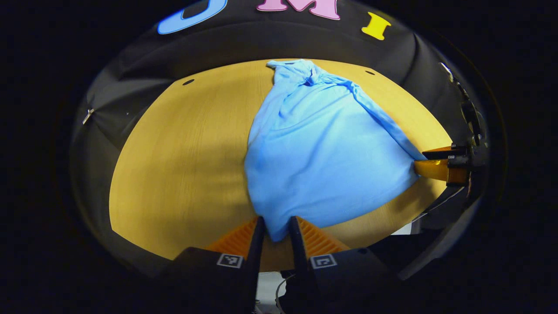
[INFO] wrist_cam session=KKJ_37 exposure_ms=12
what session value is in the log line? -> The session value is KKJ_37.
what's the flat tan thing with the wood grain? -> It's a wooden tabletop.
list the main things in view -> blue cloth, wooden tabletop, gripper fingers, colored letters, black backdrop
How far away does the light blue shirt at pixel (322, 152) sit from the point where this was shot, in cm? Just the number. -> 18
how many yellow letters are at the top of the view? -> There is one yellow letter.
